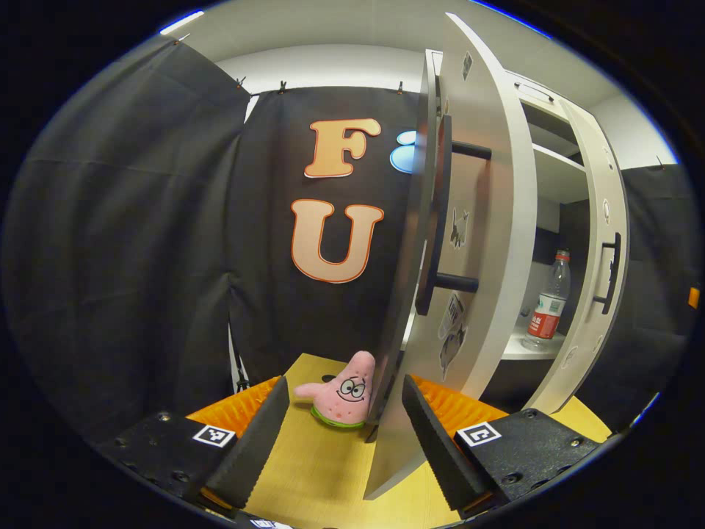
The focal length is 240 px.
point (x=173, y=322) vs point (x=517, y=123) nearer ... Point (x=517, y=123)
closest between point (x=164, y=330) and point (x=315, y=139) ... Point (x=164, y=330)
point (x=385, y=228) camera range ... 77.2 centimeters
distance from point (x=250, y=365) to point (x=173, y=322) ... 47.9 centimeters
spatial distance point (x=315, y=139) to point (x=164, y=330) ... 94.4 centimeters
